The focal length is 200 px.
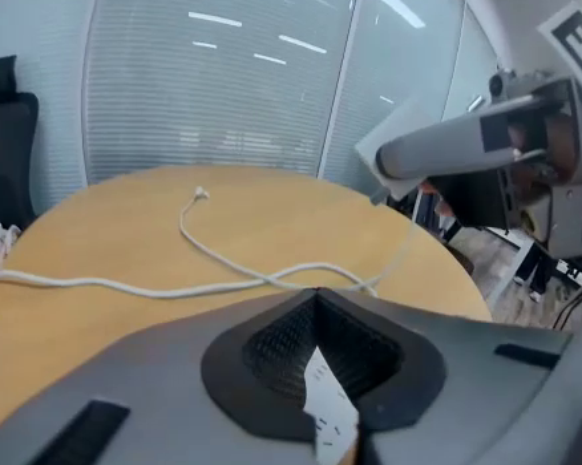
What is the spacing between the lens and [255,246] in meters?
0.383

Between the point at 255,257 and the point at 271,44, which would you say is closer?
the point at 255,257

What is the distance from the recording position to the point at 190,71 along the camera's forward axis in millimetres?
553

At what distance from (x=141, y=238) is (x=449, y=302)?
1.860 ft

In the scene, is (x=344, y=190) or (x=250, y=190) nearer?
(x=250, y=190)

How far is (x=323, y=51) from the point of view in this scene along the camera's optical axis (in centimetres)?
65.1

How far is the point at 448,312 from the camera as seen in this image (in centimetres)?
27.8

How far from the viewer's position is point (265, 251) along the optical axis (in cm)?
37.4

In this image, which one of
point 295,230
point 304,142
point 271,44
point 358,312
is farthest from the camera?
point 304,142

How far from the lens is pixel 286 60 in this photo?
2.088ft

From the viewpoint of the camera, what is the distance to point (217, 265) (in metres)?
0.324

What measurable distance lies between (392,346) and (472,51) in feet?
7.809

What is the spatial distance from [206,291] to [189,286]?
0.096ft

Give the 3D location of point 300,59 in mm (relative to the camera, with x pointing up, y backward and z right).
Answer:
(726, -649, 24)

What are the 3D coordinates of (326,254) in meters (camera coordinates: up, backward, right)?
(-0.044, -0.395, 0.069)

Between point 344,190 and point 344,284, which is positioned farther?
point 344,190

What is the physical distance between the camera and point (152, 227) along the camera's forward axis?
1.204ft

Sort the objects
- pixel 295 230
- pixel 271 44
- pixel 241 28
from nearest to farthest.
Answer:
pixel 295 230 → pixel 241 28 → pixel 271 44

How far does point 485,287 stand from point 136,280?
2273 millimetres

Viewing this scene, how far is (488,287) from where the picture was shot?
1.342 metres

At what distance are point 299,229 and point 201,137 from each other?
0.585 meters

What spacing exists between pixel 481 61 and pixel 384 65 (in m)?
1.574

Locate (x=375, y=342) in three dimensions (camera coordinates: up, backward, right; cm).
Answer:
(-4.3, -7.0, 3.1)
